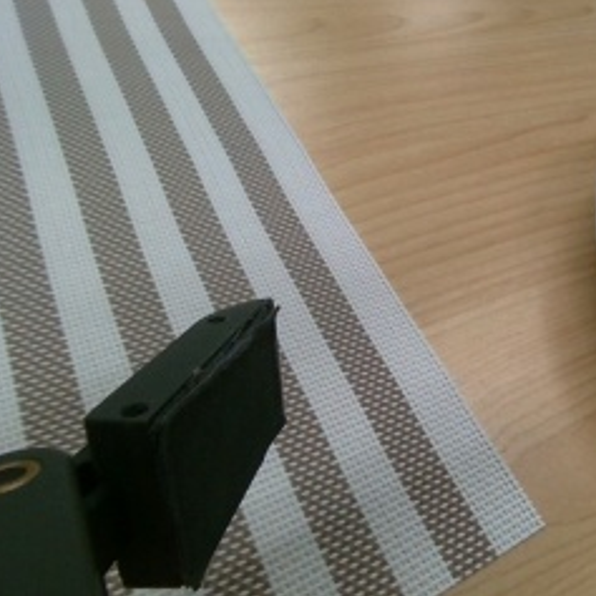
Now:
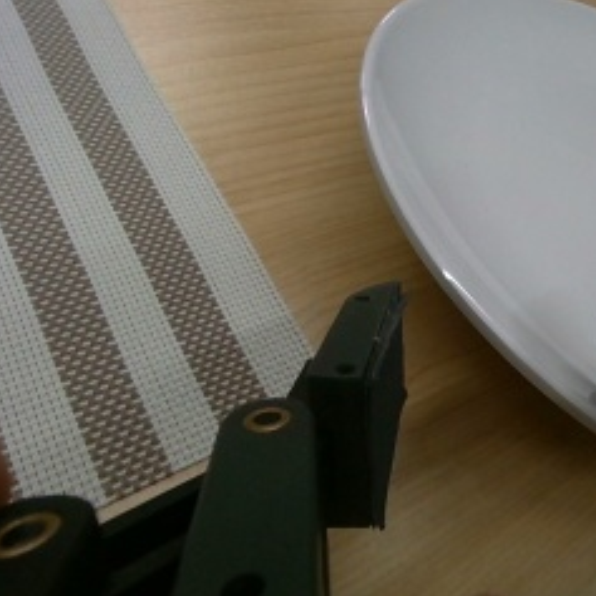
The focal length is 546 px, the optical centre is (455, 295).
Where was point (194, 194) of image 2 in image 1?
[388, 318]
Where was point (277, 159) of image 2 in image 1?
[454, 276]
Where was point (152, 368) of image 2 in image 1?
[378, 502]
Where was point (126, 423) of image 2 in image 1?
[364, 562]
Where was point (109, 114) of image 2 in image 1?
[306, 241]
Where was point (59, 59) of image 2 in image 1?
[260, 190]
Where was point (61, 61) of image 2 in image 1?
[262, 192]
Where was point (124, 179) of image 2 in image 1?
[328, 307]
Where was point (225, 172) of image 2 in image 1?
[410, 293]
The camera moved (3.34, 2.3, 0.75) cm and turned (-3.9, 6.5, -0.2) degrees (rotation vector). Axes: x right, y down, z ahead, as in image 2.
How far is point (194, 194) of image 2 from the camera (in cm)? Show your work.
Same point in image 1: (388, 318)
Lens distortion: small
With the camera's turn undone = (388, 318) rotated by (3.9, -6.5, 0.2) degrees = (324, 281)
Disparity in x = 324 - 194 = 130 px
Pixels from centre = 324 - 455 = -131 px
Depth = (focal length * move right - pixels from centre * move ahead) / disparity = (546 * 3.34 - (-131) * 0.75) / 130 = (1823.64 - (-98.25)) / 130 = 1921.89 / 130 = 14.8 cm
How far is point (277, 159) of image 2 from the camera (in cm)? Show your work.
Same point in image 1: (454, 276)
Lens distortion: small
With the camera's turn undone = (454, 276) rotated by (3.9, -6.5, 0.2) degrees = (392, 238)
Disparity in x = 392 - 277 = 115 px
Pixels from centre = 392 - 455 = -63 px
Depth = (focal length * move right - pixels from centre * move ahead) / disparity = (546 * 3.34 - (-63) * 0.75) / 115 = (1823.64 - (-47.25)) / 115 = 1870.89 / 115 = 16.3 cm
